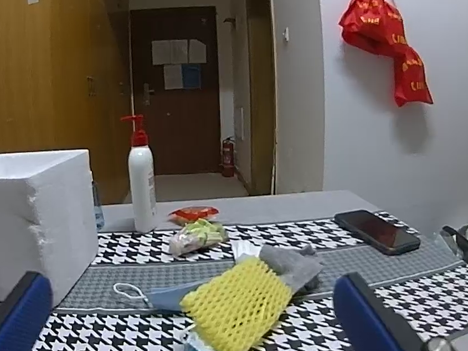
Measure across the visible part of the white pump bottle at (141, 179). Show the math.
Actual size ~ 20.0 cm
Endpoints: (135, 115), (147, 231)
Size in the image = sqrt((147 - 135)**2 + (231 - 115)**2) = 117 px
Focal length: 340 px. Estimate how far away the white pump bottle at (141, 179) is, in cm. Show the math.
Distance = focal length * actual size / size in the image = 340 * 20.0 / 117 = 58.1 cm
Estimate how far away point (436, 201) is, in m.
1.565
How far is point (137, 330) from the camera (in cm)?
32.4
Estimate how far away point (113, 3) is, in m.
2.837
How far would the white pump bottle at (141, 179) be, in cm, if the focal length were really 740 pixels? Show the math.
Distance = focal length * actual size / size in the image = 740 * 20.0 / 117 = 126.5 cm
